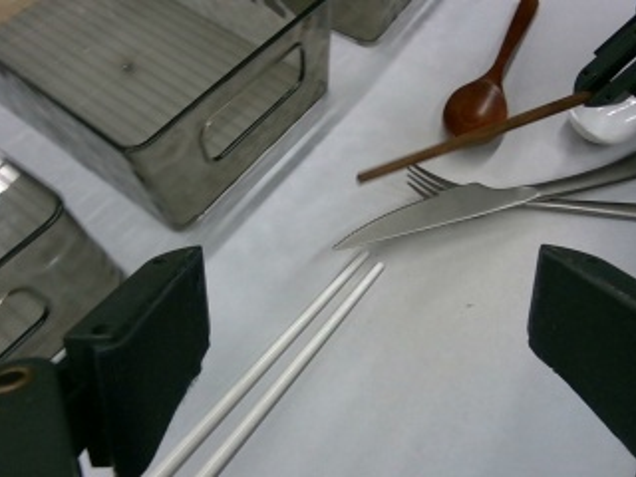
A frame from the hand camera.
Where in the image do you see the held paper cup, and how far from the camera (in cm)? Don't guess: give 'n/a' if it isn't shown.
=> n/a
Where in the image do you see the wooden spoon, and how far from the camera (in cm)? Don't guess: give 'n/a' if it isn't shown.
=> (481, 98), 27.9 cm
is the camera less than 10 cm away from the point at (428, 277)
Return a boolean.
=> False
Locate the steel knife with one point. Don't guess: give 'n/a' if it isn't shown.
=> (442, 211)
